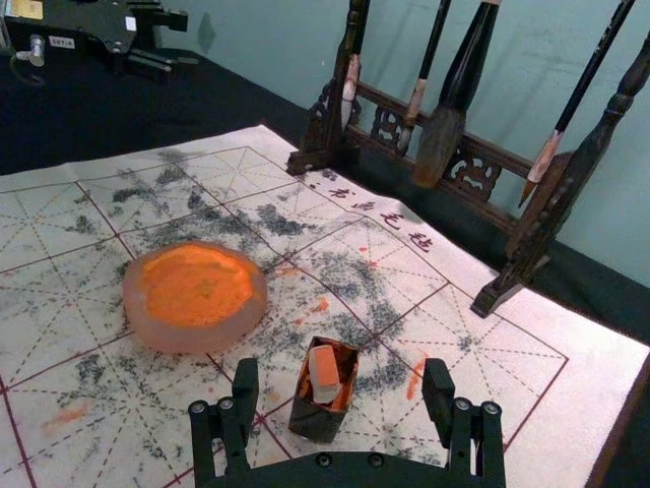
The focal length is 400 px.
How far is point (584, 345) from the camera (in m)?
0.295
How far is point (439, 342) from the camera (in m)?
0.282
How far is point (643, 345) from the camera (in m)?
0.297
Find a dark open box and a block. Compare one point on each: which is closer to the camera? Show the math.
Dark open box: pixel (317, 419), depth ≈ 19.7 cm
Block: pixel (323, 375), depth ≈ 17.2 cm
Comparison: 17.2 < 19.7
Closer: block
